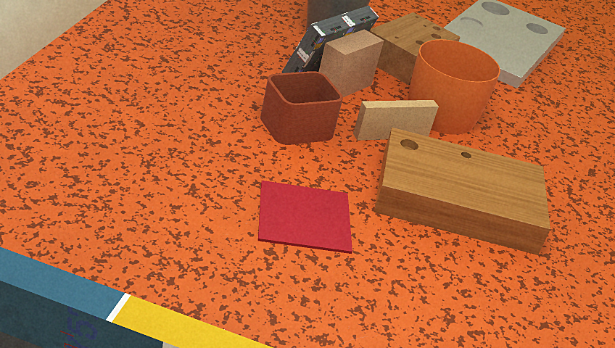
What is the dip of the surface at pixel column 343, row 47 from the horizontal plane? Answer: approximately 0°
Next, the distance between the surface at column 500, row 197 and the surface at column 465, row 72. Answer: approximately 232 millimetres
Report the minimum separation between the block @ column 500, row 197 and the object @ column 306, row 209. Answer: approximately 25 millimetres
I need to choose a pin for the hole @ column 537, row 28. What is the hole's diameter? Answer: approximately 32 millimetres
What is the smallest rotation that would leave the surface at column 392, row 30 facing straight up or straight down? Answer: approximately 0°
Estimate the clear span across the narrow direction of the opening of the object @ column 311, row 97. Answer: approximately 54 millimetres
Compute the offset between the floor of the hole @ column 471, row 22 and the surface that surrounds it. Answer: approximately 4 millimetres
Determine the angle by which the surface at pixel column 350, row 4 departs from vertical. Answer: approximately 9°
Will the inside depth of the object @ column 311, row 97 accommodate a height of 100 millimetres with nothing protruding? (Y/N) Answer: N
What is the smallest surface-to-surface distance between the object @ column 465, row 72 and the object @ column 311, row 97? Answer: approximately 107 millimetres
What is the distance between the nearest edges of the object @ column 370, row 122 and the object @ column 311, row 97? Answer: approximately 24 millimetres
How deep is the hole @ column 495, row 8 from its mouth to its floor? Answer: approximately 13 millimetres
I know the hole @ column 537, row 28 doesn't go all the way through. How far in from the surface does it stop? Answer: approximately 11 millimetres
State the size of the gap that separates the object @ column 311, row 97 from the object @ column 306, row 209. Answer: approximately 71 millimetres
